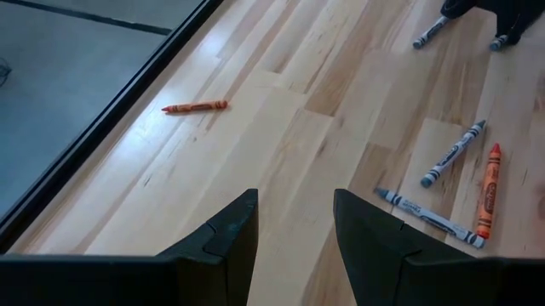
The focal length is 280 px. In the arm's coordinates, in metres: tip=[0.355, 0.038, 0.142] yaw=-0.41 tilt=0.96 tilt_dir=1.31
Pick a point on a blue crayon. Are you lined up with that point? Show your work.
Blue crayon: at (432, 175)
Spot straight below the gripper: (324, 275)
Gap right in the picture: about 0.105 m
Gap up in the picture: about 0.079 m
Picture right, in the arm's axes = (cos(yaw), sin(yaw)) = (cos(-0.41), sin(-0.41)) = (0.917, -0.399)
Picture up, in the arm's axes = (-sin(yaw), cos(yaw)) = (0.399, 0.917)
Move = gap right * picture right + gap up * picture up = 0.105 * (0.917, -0.399) + 0.079 * (0.399, 0.917) = (0.128, 0.031) m
Goal = tip + move = (0.355, 0.038) + (0.128, 0.031) = (0.483, 0.069) m
Length of the move = sqrt(0.128^2 + 0.031^2) = 0.132 m
Lined up (within 0.02 m)? 0.132 >= 0.02, so no
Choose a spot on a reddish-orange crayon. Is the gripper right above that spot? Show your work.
Reddish-orange crayon: at (487, 200)
Spot straight below the gripper: (324, 275)
Gap right in the picture: about 0.141 m
Gap up in the picture: about 0.052 m
Picture right, in the arm's axes = (cos(yaw), sin(yaw)) = (cos(-0.41), sin(-0.41)) = (0.917, -0.399)
Picture up, in the arm's axes = (-sin(yaw), cos(yaw)) = (0.399, 0.917)
Move = gap right * picture right + gap up * picture up = 0.141 * (0.917, -0.399) + 0.052 * (0.399, 0.917) = (0.150, -0.009) m
Goal = tip + move = (0.355, 0.038) + (0.150, -0.009) = (0.505, 0.029) m
Length of the move = sqrt(0.150^2 + (-0.009)^2) = 0.150 m
Lined up (within 0.02 m)? 0.150 >= 0.02, so no
